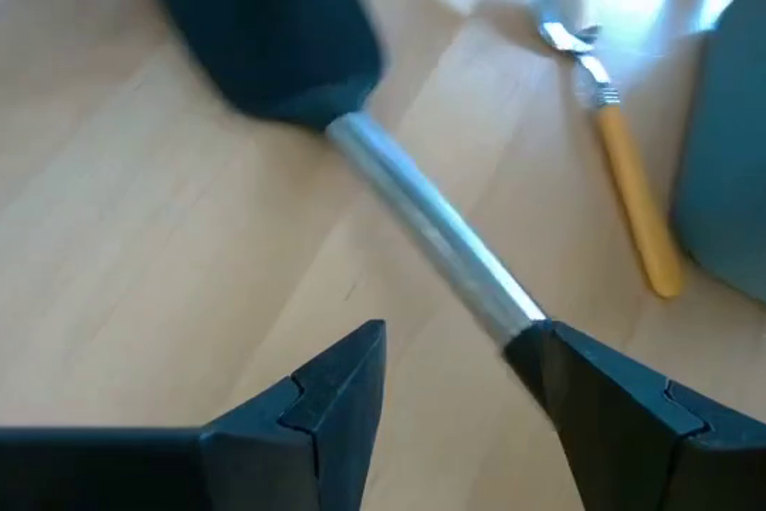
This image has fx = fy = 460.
Was the camera aimed too far left to have the pale wooden handle centred?
A. yes
B. no
-> A
Would telling the robot to swing its gripper rightward in the camera frame send it away from it or toward it, with respect to the pale wooden handle?
A. away from it
B. toward it
-> B
